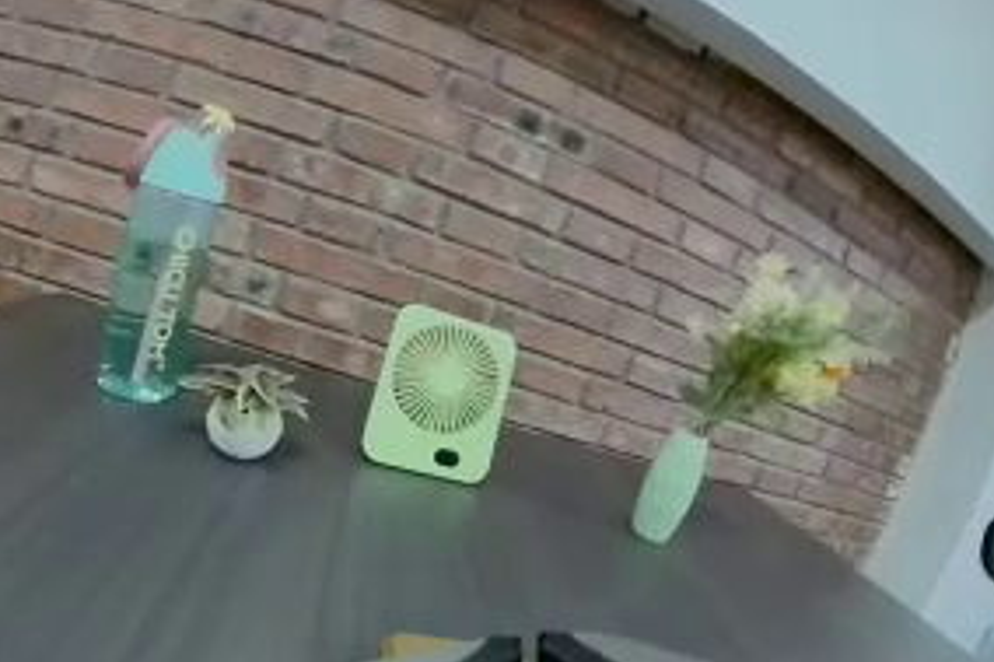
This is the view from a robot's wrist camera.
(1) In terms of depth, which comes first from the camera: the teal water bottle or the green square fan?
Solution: The teal water bottle
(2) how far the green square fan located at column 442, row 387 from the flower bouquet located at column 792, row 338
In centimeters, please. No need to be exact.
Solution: About 35 centimeters
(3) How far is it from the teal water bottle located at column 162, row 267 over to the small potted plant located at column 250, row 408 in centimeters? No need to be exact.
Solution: About 16 centimeters
